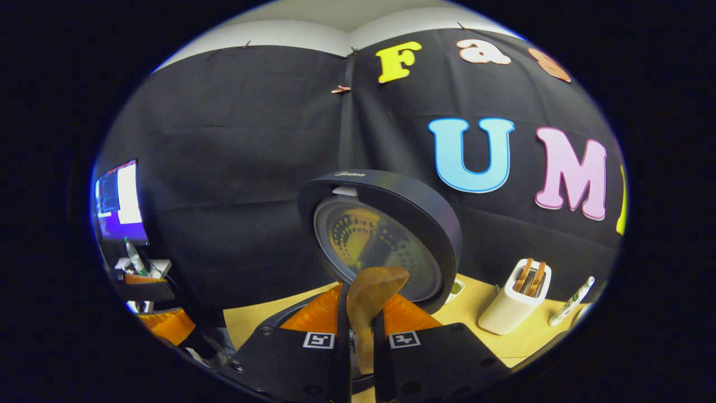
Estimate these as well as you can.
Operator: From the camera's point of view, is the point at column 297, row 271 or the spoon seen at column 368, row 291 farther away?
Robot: the point at column 297, row 271
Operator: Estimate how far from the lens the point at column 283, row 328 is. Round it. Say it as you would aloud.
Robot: six centimetres
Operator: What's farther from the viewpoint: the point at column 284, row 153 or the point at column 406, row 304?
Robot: the point at column 284, row 153
